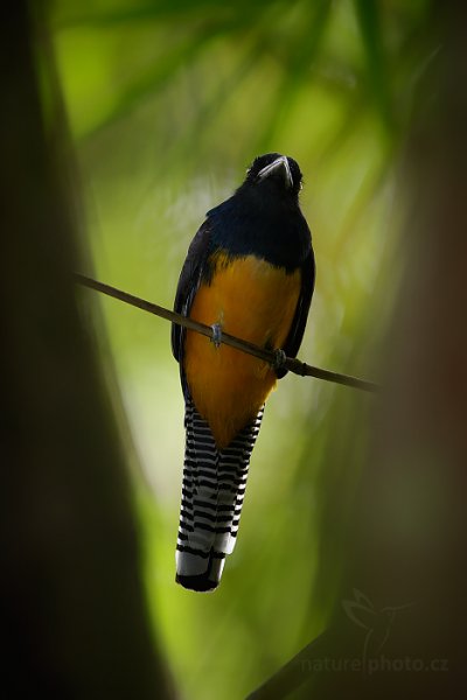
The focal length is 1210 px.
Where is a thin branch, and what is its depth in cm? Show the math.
Location: (225, 337)
Edges: (74, 277), (375, 391)
Span in the image = √((375 − 74)² + (391 − 277)²) = 322 px
Physical span ≈ 14.5 cm
Distance = focal length × physical span ÷ span in the image = 1210 × 14.5 ÷ 322 = 54.5 cm
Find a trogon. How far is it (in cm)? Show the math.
Location: (221, 377)
Edges: (193, 587), (270, 153)
Span in the image = √((270 − 193)² + (587 − 153)²) = 441 px
Physical span ≈ 24.0 cm
Distance = focal length × physical span ÷ span in the image = 1210 × 24.0 ÷ 441 = 65.9 cm
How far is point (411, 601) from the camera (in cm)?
41.3
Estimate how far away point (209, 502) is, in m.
0.617
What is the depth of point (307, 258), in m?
0.647
